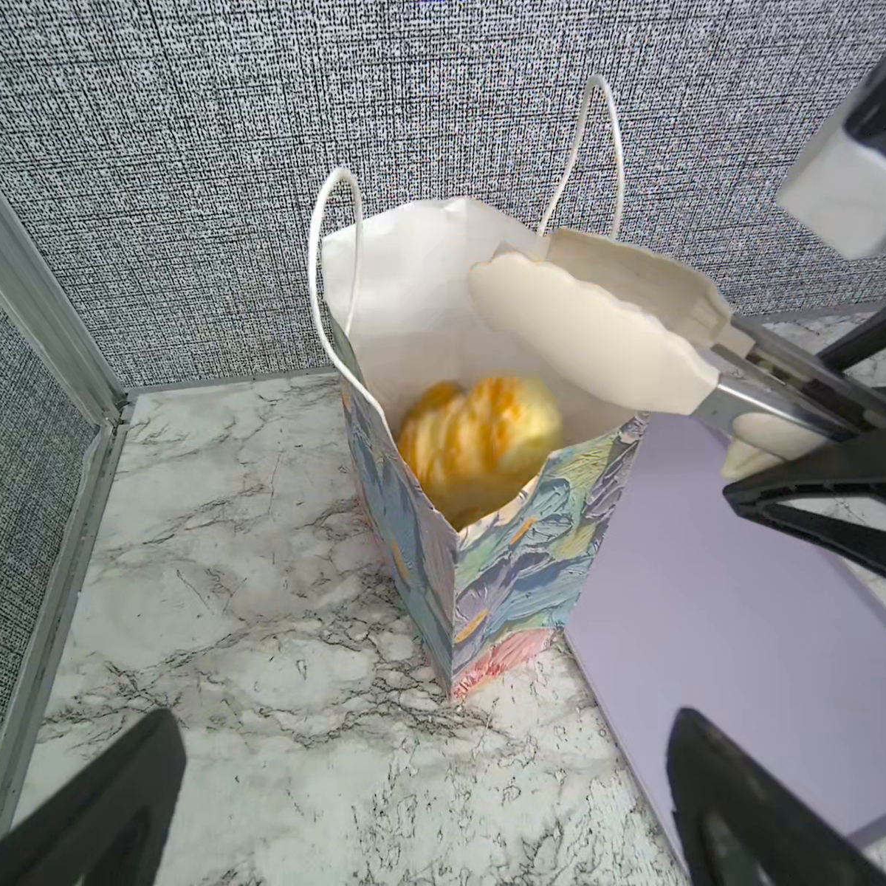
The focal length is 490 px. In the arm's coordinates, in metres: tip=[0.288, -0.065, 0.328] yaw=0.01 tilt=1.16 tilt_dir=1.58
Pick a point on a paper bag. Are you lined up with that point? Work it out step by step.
Paper bag: at (517, 567)
Going straight down, the gripper lands at: (422, 854)
Error right in the picture ≈ 0.058 m
Error up in the picture ≈ 0.113 m
Picture right, in the arm's axes = (cos(yaw), sin(yaw)) = (cos(0.01), sin(0.01)) = (1.000, 0.010)
Picture up, in the arm's axes = (-sin(yaw), cos(yaw)) = (-0.010, 1.000)
Move = error right × picture right + error up × picture up = 0.058 × (1.000, 0.010) + 0.113 × (-0.010, 1.000) = (0.057, 0.114) m
Target = tip + move = (0.288, -0.065) + (0.057, 0.114) = (0.345, 0.049) m
Length of the move = √(0.057² + 0.114²) = 0.127 m
Lined up (within 0.02 m)? 0.127 ≥ 0.02, so no
